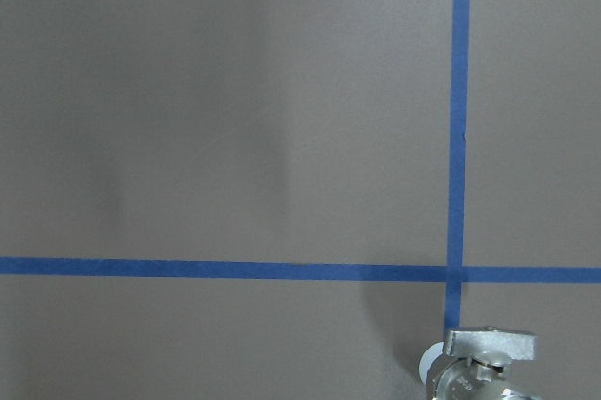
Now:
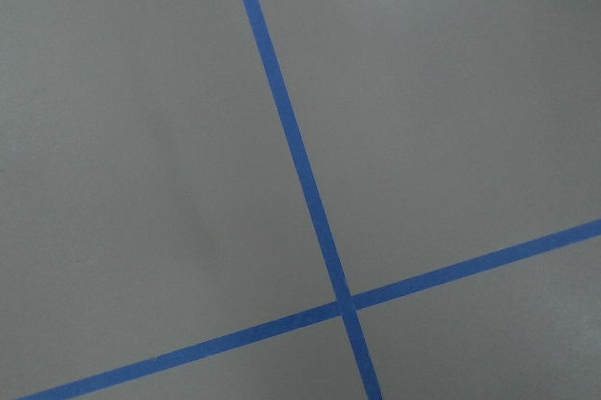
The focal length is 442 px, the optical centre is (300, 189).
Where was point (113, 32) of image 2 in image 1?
out of view
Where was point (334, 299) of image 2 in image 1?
out of view
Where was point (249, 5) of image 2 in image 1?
out of view
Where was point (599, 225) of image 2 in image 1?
[91, 265]
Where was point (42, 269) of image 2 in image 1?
out of view
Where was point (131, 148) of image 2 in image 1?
out of view
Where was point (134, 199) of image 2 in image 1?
out of view
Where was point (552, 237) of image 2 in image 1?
[34, 261]
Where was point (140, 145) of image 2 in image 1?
out of view
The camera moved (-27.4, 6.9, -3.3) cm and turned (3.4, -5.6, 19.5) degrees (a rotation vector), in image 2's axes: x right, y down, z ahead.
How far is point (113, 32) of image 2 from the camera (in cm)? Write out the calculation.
Match in image 1: out of view, so can't triangulate
Estimated depth ≈ 30.9 cm
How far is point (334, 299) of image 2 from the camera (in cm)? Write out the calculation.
Match in image 1: out of view, so can't triangulate
Estimated depth ≈ 30.0 cm
